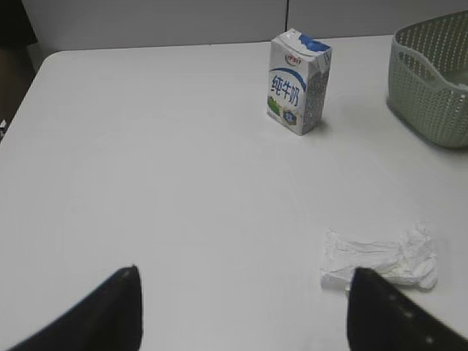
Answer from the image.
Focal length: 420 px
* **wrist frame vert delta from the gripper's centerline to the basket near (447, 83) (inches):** up: 0.9
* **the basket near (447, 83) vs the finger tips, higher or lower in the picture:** higher
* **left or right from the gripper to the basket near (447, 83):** right
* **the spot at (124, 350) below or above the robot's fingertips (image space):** below
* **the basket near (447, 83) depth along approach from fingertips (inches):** 13.4
